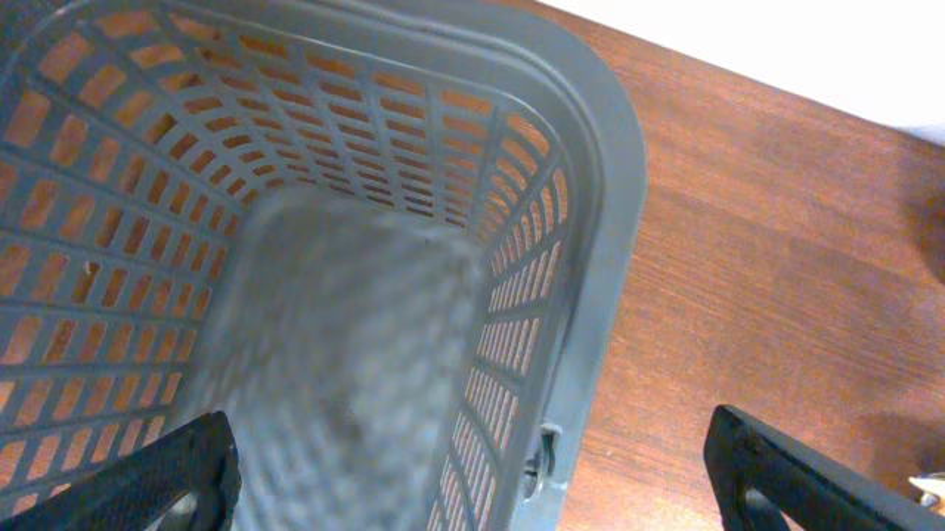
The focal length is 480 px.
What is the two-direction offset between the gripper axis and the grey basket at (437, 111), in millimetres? 18 millimeters left and 36 millimeters up.
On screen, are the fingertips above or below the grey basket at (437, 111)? Below.
